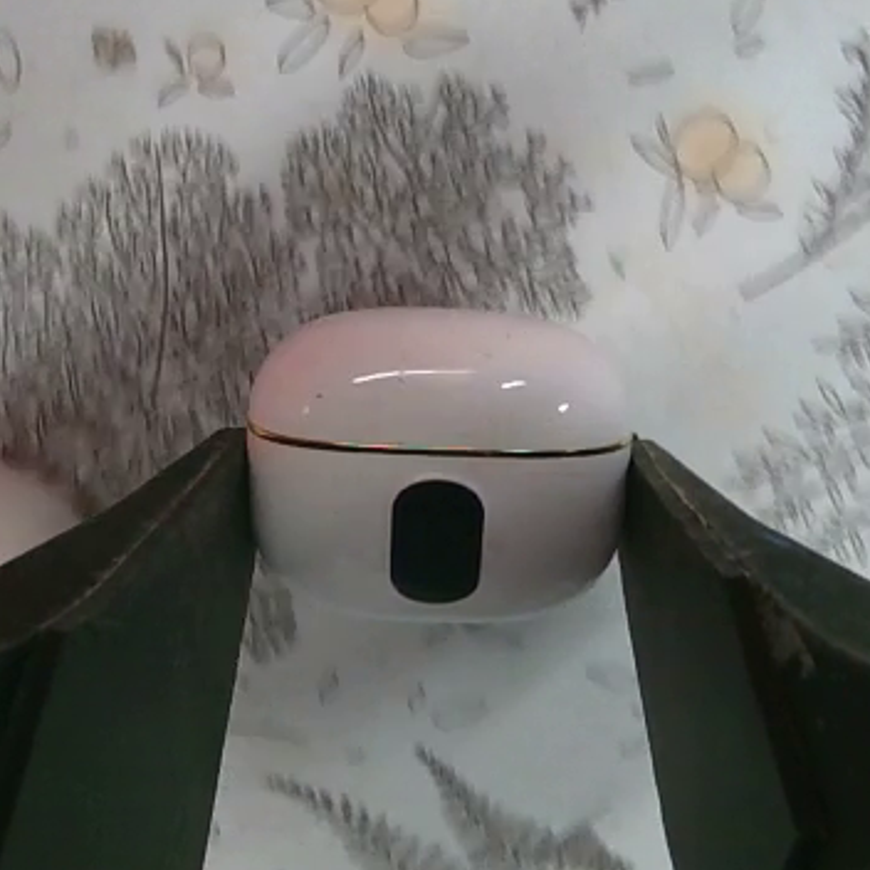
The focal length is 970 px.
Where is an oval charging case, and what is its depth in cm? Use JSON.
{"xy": [443, 453], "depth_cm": 12.6}
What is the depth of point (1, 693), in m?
0.065
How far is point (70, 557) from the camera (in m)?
0.095
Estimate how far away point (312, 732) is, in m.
0.173
